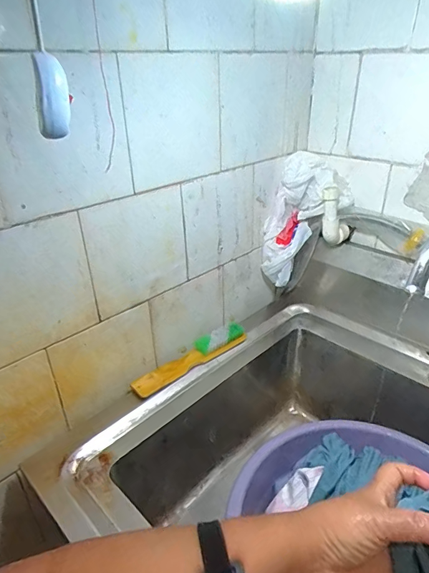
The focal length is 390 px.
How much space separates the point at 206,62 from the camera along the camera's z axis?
1.604ft

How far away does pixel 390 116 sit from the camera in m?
0.596

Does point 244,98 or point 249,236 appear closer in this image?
point 244,98

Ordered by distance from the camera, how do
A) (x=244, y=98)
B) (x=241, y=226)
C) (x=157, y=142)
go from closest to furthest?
(x=157, y=142) → (x=244, y=98) → (x=241, y=226)

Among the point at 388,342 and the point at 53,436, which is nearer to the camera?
the point at 53,436

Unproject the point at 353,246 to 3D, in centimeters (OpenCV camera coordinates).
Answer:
(25.0, -7.1, 70.1)

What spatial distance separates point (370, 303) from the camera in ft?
2.219

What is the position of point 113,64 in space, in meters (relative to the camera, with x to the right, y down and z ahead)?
(-0.105, -0.231, 0.405)

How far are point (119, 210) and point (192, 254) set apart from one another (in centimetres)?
14.5

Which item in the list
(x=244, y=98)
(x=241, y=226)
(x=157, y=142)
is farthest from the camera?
(x=241, y=226)

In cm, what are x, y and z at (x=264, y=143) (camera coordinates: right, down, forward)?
(7.9, -22.8, 62.2)

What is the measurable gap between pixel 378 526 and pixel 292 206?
19.59 inches

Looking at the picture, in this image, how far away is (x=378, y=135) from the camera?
0.614 meters

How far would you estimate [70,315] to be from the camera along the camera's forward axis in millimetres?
472

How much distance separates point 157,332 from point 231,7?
1.482 feet

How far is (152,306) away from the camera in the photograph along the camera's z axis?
1.836 ft

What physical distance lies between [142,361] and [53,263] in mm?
212

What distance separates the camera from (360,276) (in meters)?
0.675

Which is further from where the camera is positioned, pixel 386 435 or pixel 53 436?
pixel 386 435

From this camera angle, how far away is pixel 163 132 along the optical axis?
484mm

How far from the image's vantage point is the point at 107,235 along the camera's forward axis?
471mm

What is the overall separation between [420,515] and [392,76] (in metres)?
0.570

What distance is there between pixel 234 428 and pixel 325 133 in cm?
53.2
